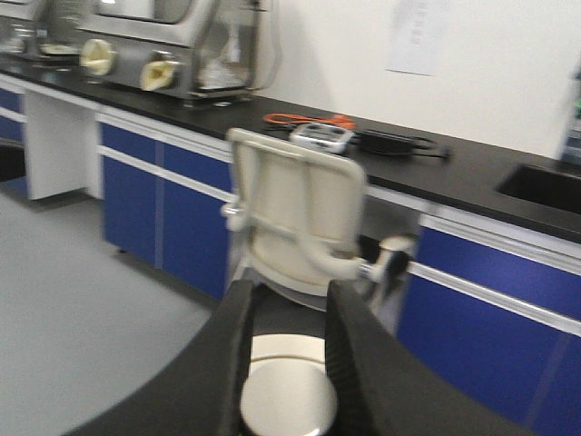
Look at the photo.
Calculate the distance from pixel [130, 54] to pixel [49, 262]. (in m)
Answer:
1.01 meters
the depth at pixel [119, 70], in m?
Answer:
1.99 meters
Of pixel [49, 262] and pixel [448, 138], which lies nearer to the camera?
Answer:
pixel [448, 138]
